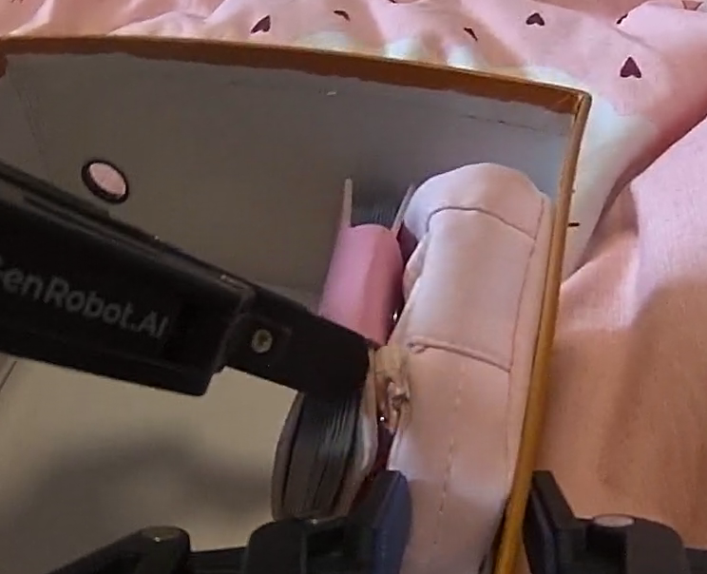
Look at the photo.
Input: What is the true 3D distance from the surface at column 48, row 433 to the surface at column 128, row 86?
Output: 0.134 m
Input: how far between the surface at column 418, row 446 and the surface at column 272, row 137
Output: 0.133 m
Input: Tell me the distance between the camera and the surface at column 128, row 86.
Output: 0.230 m
